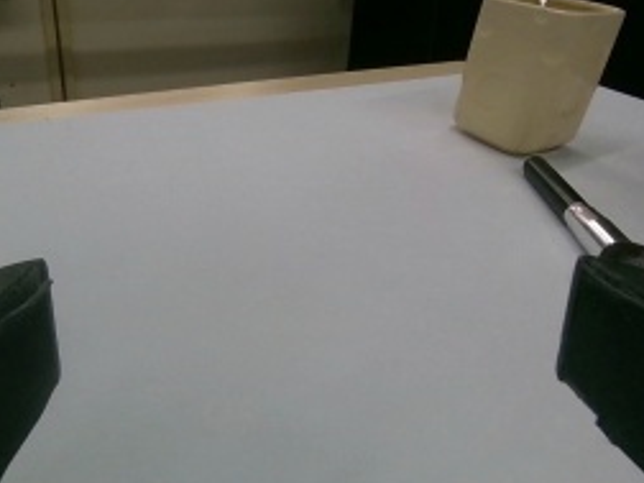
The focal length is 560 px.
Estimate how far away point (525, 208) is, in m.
0.366
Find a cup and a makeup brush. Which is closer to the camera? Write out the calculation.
Cup: pixel (540, 47), depth ≈ 39.3 cm
Makeup brush: pixel (604, 241), depth ≈ 30.6 cm
Compare the depths: 30.6 < 39.3
Answer: makeup brush
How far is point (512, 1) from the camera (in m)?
0.401
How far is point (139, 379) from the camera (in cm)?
21.9
